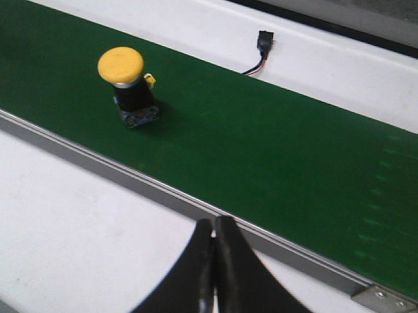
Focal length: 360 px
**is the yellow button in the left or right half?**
Left

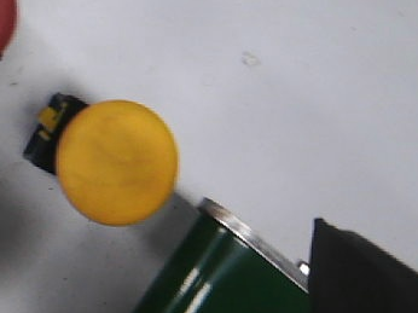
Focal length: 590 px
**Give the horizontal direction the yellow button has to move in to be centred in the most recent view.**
Right

